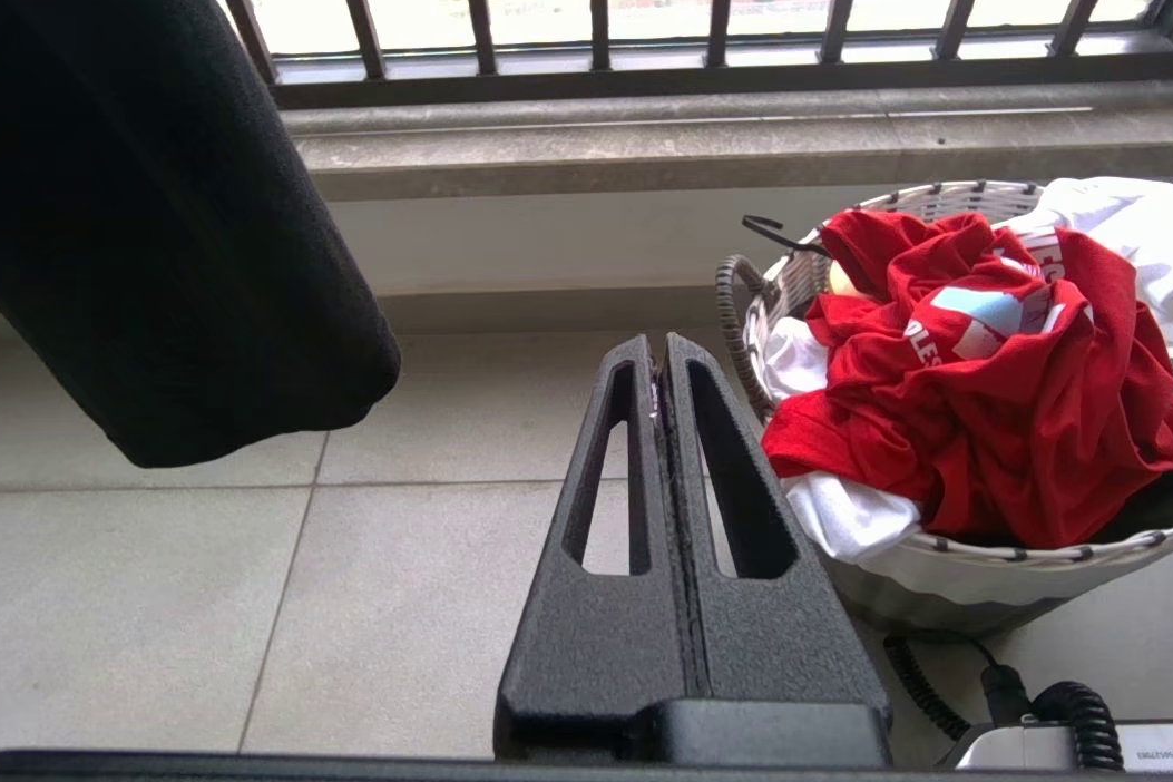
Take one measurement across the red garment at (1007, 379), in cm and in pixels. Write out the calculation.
Physical size ≈ 20.1 cm
Endpoints: (963, 538), (1049, 233)
Size in the image = √((1049 - 963)² + (538 - 233)²) = 317 px
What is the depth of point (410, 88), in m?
0.81
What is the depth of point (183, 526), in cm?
84.1
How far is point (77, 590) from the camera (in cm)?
79.7
